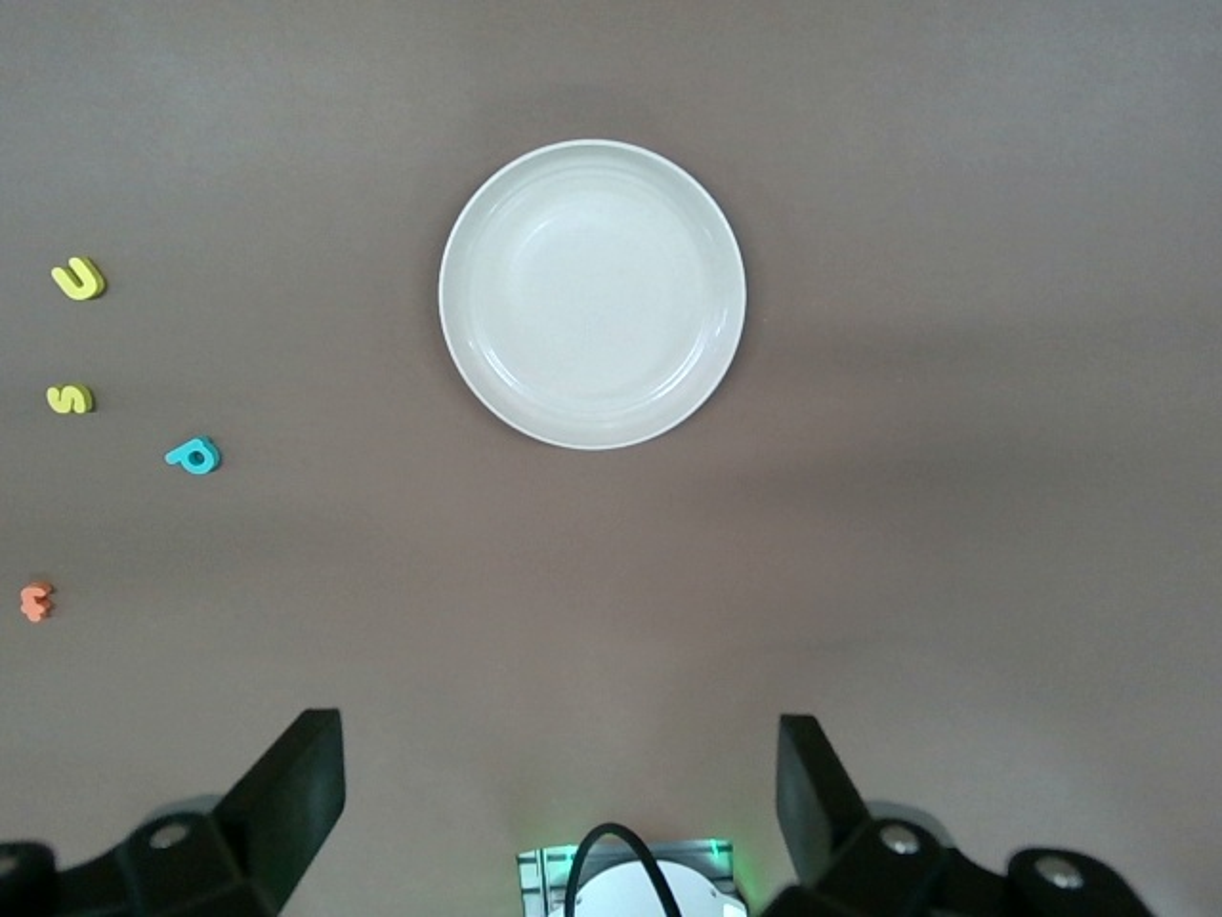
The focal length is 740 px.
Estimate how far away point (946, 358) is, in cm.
52.4
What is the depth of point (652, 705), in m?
0.618
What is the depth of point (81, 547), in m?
0.552
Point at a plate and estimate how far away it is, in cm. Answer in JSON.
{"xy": [592, 291], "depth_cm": 49.5}
